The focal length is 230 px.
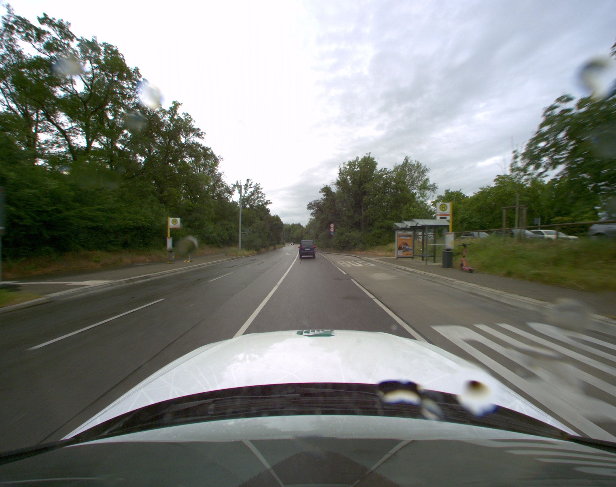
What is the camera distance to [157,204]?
23899 mm

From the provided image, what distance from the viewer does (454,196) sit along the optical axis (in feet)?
177

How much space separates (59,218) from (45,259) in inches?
100

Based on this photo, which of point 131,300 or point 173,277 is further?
point 173,277

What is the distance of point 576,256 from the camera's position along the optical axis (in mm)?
7751

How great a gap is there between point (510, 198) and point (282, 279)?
4187 centimetres

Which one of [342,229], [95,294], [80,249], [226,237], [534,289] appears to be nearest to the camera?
[534,289]

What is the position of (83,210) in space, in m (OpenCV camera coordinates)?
(-13.20, -1.81, 13.27)

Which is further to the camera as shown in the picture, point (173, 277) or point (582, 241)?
point (173, 277)

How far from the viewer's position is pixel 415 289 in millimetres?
7209

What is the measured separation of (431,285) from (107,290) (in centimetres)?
1136

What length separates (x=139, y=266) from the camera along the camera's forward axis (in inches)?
567

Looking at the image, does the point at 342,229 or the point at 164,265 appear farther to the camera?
the point at 342,229

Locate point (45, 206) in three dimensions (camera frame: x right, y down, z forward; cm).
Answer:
(-1226, -161, 1057)

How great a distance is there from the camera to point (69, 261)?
1264cm

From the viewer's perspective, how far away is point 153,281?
971cm

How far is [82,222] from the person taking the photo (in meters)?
13.0

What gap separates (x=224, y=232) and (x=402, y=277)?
3901 centimetres

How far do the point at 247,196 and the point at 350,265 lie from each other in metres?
62.5

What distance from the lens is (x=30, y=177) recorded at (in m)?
11.6

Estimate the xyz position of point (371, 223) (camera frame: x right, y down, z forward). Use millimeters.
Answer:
(9001, -2731, 35025)

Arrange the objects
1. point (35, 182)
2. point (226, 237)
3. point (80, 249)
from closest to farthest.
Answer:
point (35, 182) < point (80, 249) < point (226, 237)

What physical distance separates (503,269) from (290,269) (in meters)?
9.66
